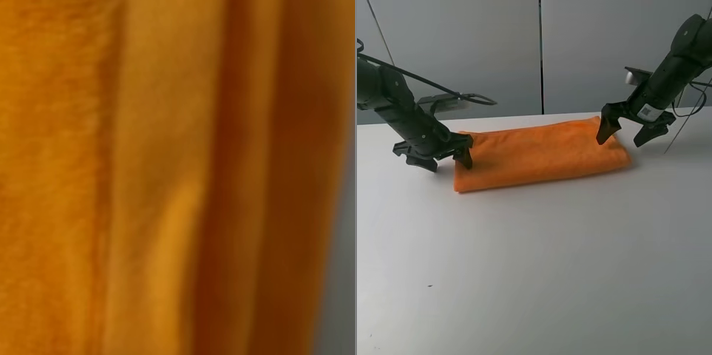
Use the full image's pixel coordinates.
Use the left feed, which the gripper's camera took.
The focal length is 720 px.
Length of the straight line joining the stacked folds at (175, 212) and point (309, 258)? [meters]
It comes to 0.032 m.
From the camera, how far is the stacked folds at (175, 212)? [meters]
0.126 m from the camera.
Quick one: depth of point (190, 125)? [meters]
Point (190, 125) sits about 0.124 m away.
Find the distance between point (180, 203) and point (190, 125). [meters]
I'd say 0.014 m.
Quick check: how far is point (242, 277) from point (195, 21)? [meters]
About 0.046 m apart.
